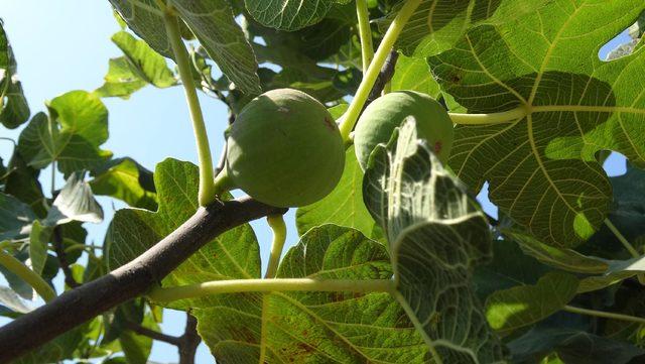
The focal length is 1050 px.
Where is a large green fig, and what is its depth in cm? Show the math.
Pixel: (285, 149)
Edges: (236, 119), (338, 182)
Size in pixels = √((338 − 236)² + (182 − 119)²) = 120 px
Physical size ≈ 4.5 cm
Distance = focal length × physical size ÷ size in pixels = 1050 × 4.5 ÷ 120 = 39.4 cm
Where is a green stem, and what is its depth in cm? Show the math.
Pixel: (269, 286)
Edges: (148, 294), (392, 282)
Size in pixels = √((392 − 148)² + (294 − 282)²) = 244 px
Physical size ≈ 9.4 cm
Distance = focal length × physical size ÷ size in pixels = 1050 × 9.4 ÷ 244 = 40.5 cm
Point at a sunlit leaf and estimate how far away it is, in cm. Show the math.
Pixel: (68, 133)
Edges: (24, 157), (107, 112)
Size in pixels = √((107 − 24)² + (157 − 112)²) = 94 px
Physical size ≈ 8.3 cm
Distance = focal length × physical size ÷ size in pixels = 1050 × 8.3 ÷ 94 = 92.7 cm
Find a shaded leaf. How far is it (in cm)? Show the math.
Pixel: (167, 219)
Edges: (123, 209), (258, 269)
Size in pixels = √((258 − 123)² + (269 − 209)²) = 148 px
Physical size ≈ 6.7 cm
Distance = focal length × physical size ÷ size in pixels = 1050 × 6.7 ÷ 148 = 47.5 cm
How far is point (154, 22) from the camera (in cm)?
44.5
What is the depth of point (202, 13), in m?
0.411
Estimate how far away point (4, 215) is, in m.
0.755
